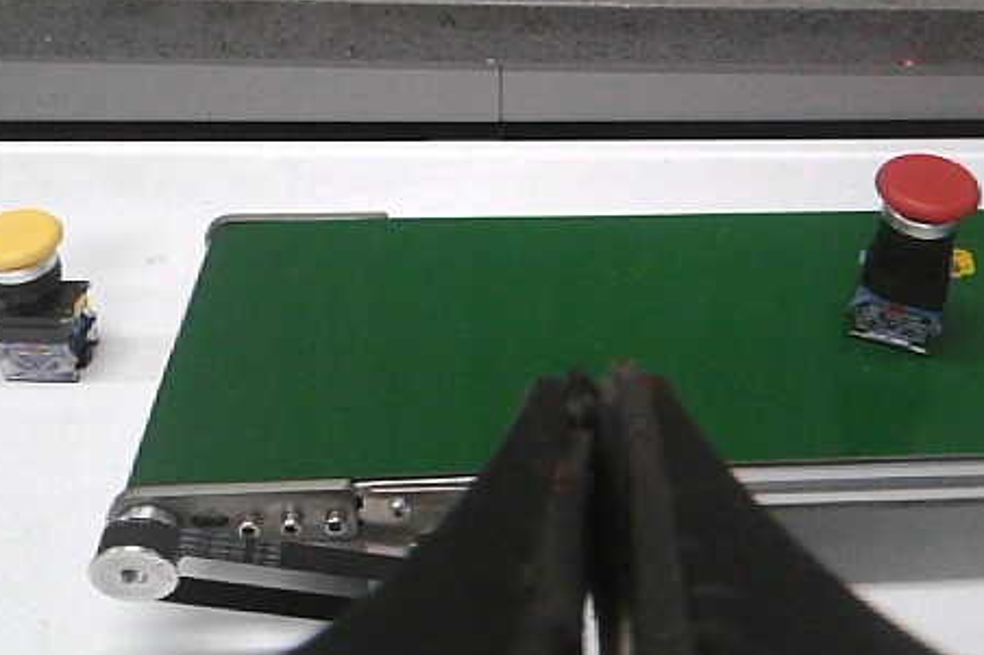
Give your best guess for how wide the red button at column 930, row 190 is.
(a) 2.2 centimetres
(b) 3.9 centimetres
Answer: b
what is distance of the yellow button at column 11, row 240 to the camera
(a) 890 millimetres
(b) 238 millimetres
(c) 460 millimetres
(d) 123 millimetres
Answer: c
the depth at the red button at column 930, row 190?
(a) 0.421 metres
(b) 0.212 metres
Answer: a
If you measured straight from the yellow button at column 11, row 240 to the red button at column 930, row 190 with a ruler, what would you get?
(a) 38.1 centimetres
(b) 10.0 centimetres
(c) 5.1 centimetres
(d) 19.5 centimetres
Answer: a
